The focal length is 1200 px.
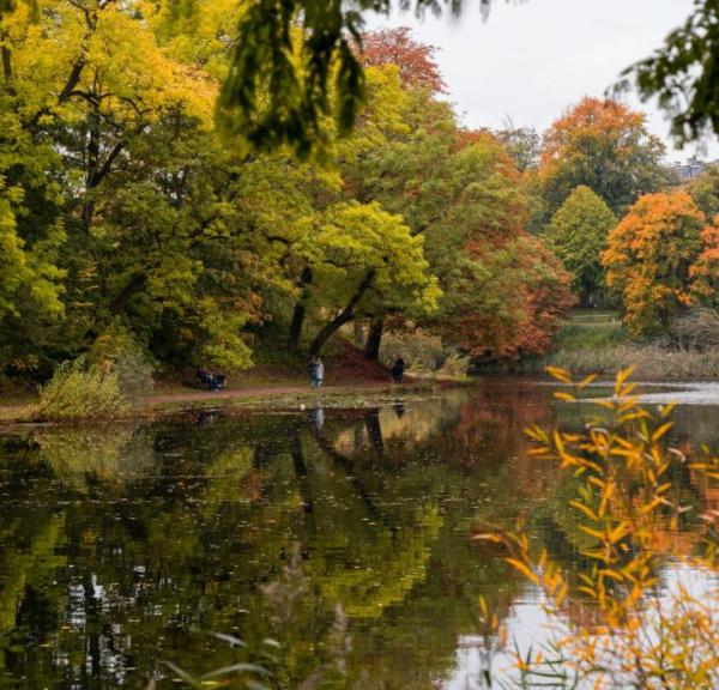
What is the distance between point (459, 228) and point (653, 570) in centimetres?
3676

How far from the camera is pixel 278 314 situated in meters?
46.3

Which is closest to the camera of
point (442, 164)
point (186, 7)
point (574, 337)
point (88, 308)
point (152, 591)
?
point (186, 7)

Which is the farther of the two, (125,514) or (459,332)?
(459,332)

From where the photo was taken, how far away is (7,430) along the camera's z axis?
25016mm

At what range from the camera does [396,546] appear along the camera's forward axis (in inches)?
479

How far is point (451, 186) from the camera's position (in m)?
46.1

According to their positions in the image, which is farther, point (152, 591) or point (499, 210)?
point (499, 210)

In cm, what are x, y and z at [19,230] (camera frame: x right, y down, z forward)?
(-830, -280, 2944)

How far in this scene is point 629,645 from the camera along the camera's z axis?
17.6 feet

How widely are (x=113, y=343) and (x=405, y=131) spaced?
1601cm

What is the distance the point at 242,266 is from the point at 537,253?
61.1ft

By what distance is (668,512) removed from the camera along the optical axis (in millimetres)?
14062

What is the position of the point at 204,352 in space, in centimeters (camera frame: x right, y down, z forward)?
(-474, 24, 3678)

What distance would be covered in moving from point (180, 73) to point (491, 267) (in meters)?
20.3

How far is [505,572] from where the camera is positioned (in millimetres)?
10750

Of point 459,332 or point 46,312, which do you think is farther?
point 459,332

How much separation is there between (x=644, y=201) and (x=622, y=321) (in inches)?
302

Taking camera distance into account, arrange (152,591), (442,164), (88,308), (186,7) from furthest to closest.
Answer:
(442,164) > (88,308) > (152,591) > (186,7)

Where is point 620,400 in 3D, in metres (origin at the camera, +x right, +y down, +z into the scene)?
(1.23, 0.26, 5.67)

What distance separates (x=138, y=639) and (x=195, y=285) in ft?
97.2

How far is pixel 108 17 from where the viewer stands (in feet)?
94.3

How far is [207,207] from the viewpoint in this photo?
35125 millimetres
